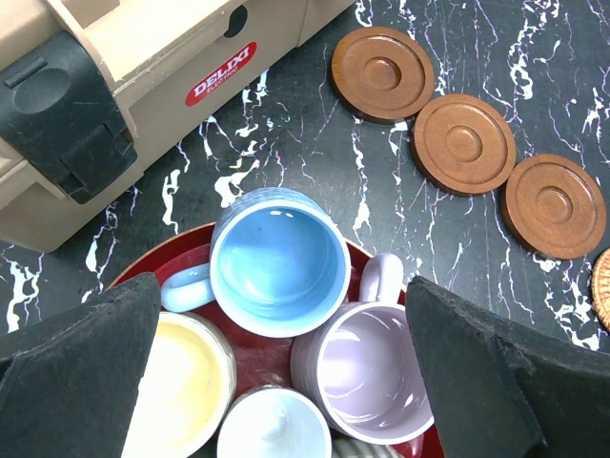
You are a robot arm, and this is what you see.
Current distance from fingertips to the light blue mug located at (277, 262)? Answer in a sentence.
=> From the end effector fingertips to the light blue mug located at (277, 262) it is 7.1 in.
